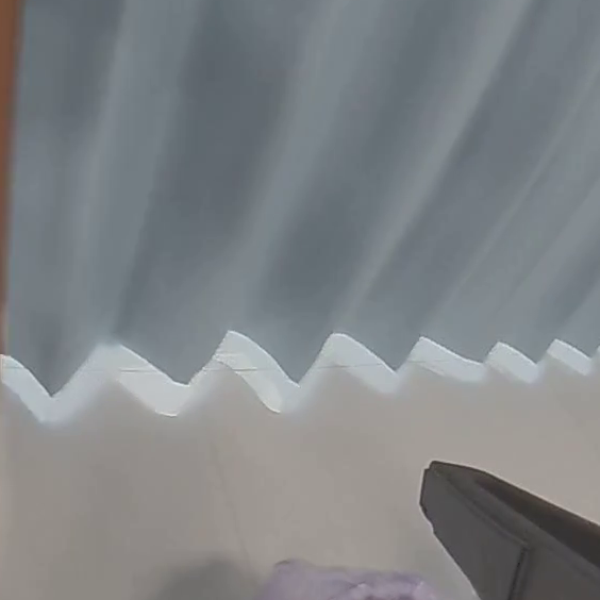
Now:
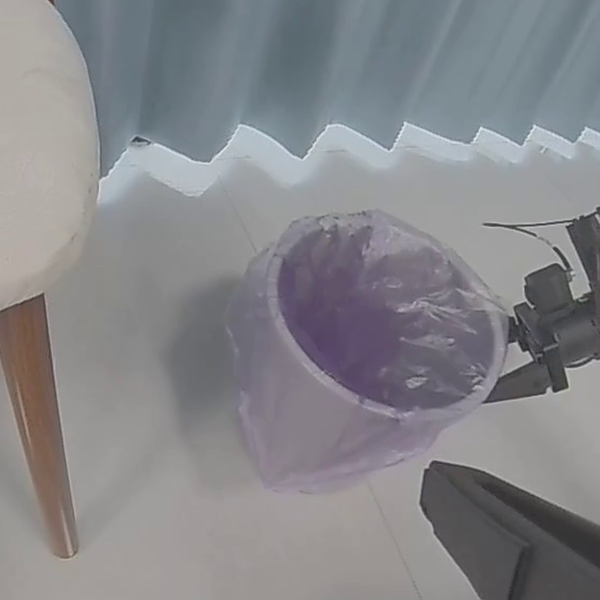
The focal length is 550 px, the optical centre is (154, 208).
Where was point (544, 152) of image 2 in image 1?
[559, 368]
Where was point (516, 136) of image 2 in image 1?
[534, 353]
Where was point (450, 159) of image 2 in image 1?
[462, 377]
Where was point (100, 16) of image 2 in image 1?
[80, 216]
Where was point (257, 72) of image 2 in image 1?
[261, 280]
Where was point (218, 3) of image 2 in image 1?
[228, 213]
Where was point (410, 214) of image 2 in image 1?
[416, 454]
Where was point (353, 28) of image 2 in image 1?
[383, 248]
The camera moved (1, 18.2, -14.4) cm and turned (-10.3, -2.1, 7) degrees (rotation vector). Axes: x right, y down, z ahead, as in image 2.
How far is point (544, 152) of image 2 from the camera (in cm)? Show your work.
Same point in image 1: (559, 368)
Lens distortion: too large to triangulate
Estimated depth ≈ 114.0 cm
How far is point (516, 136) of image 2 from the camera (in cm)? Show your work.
Same point in image 1: (534, 353)
Lens distortion: too large to triangulate
Estimated depth ≈ 112.9 cm
